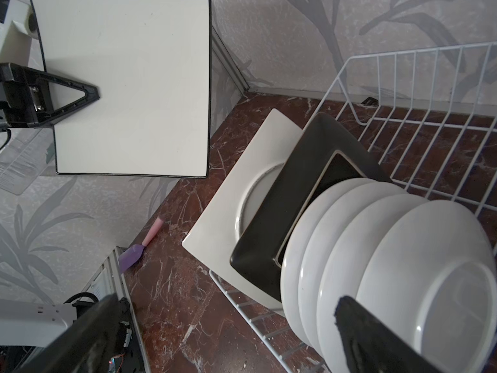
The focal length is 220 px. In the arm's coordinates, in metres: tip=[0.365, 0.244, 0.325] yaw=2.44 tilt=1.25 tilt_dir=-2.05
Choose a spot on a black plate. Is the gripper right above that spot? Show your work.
Black plate: at (328, 158)
Spot straight below the gripper: (326, 345)
Offset right in the picture: about 0.061 m
Offset up in the picture: about 0.151 m
Picture right, in the arm's axes = (cos(yaw), sin(yaw)) = (cos(2.44), sin(2.44)) = (-0.764, 0.645)
Picture up, in the arm's axes = (-sin(yaw), cos(yaw)) = (-0.645, -0.764)
Move = offset right * picture right + offset up * picture up = 0.061 * (-0.764, 0.645) + 0.151 * (-0.645, -0.764) = (-0.144, -0.076) m
Target = tip + move = (0.365, 0.244) + (-0.144, -0.076) = (0.221, 0.168) m
Length of the move = sqrt((-0.144)^2 + (-0.076)^2) = 0.163 m
Lined up (within 0.02 m)? 0.163 >= 0.02, so no
